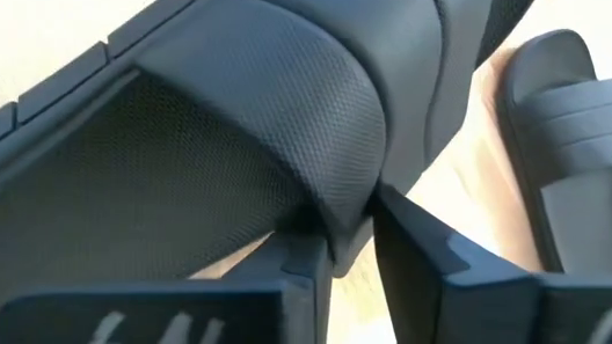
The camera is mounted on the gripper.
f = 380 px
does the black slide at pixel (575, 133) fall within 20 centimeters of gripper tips No
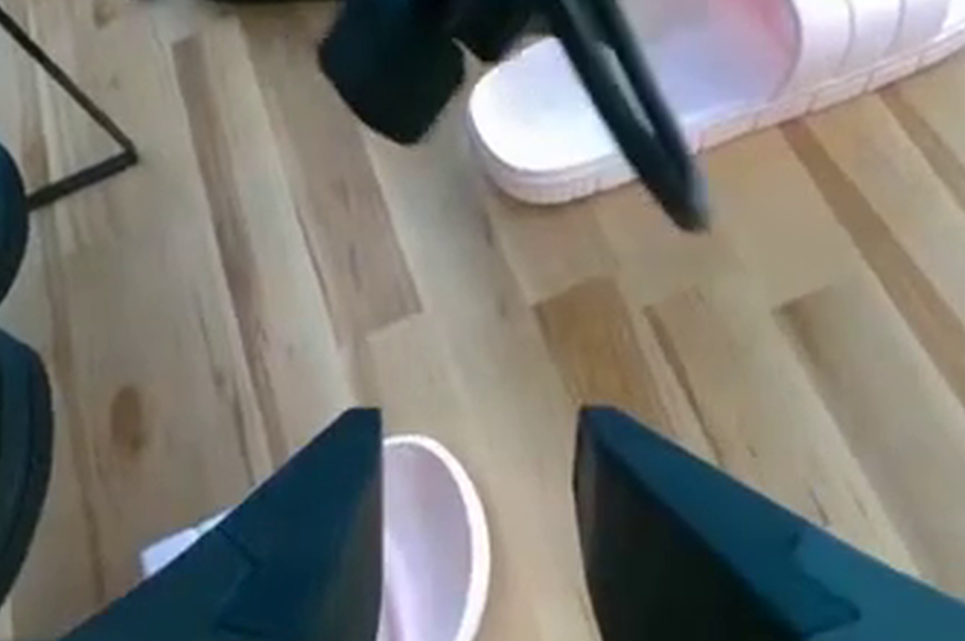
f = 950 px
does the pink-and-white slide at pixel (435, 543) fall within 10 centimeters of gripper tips No
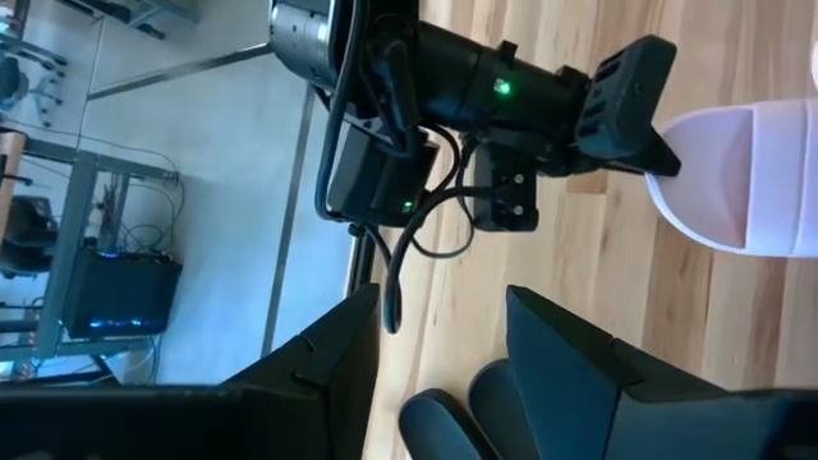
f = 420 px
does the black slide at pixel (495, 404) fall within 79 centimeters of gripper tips Yes
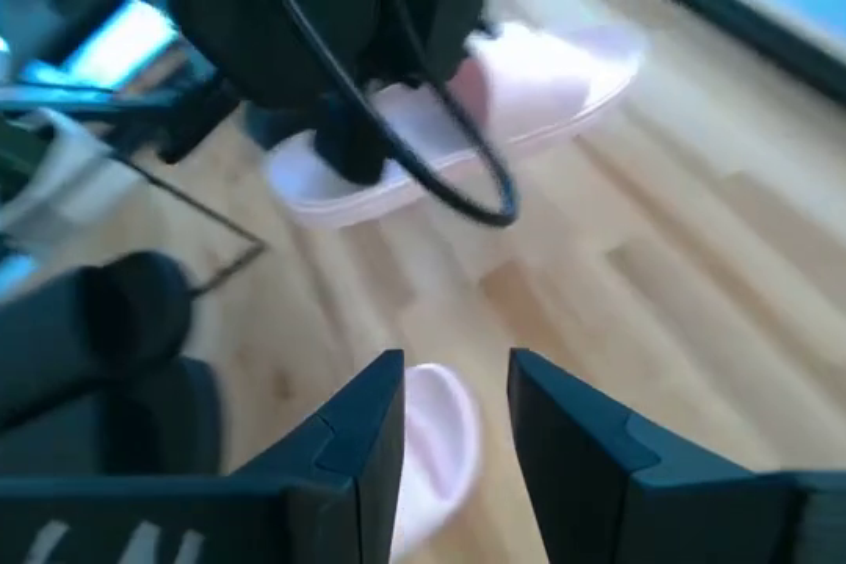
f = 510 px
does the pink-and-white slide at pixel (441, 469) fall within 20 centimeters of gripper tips No
